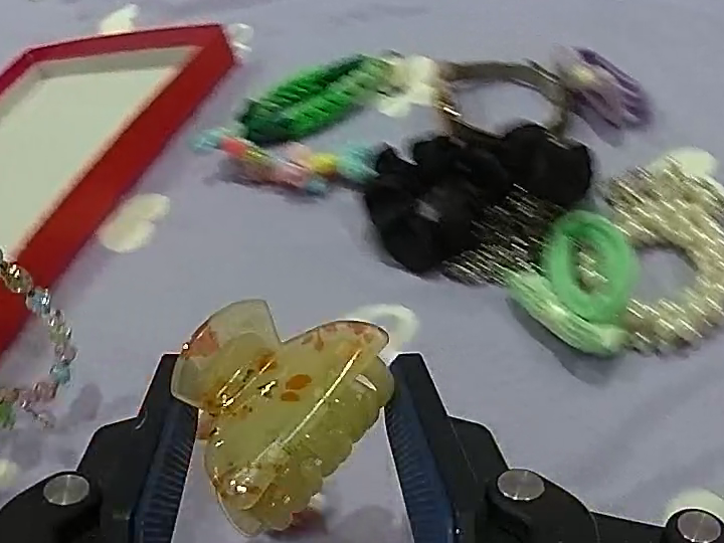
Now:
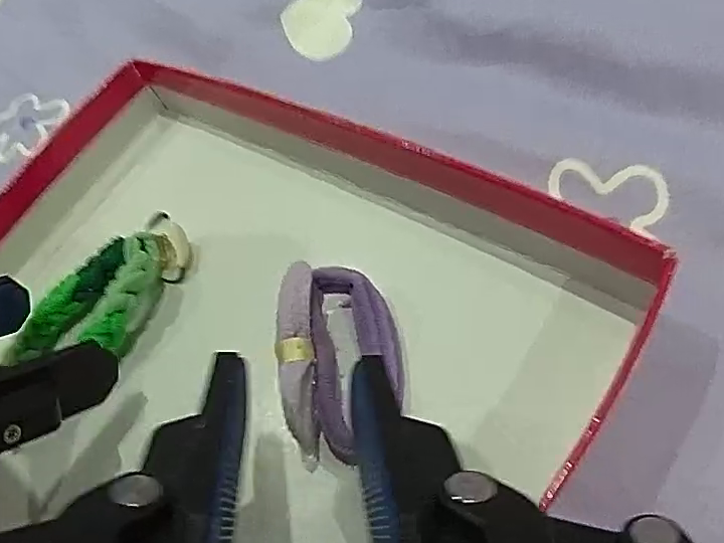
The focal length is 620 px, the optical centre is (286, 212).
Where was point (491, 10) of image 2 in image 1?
out of view
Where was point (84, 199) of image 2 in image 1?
[5, 115]
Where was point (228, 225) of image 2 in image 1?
[74, 96]
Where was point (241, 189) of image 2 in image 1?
[80, 85]
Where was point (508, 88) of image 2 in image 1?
[192, 20]
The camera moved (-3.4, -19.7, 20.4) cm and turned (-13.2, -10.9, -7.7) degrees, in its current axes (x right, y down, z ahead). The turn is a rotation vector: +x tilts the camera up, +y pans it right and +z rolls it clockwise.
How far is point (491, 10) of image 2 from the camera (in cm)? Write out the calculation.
In image 1: out of view, so can't triangulate
Estimated depth ≈ 19.9 cm
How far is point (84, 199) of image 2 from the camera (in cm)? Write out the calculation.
In image 1: (5, 115)
Lens distortion: too large to triangulate
Estimated depth ≈ 24.1 cm
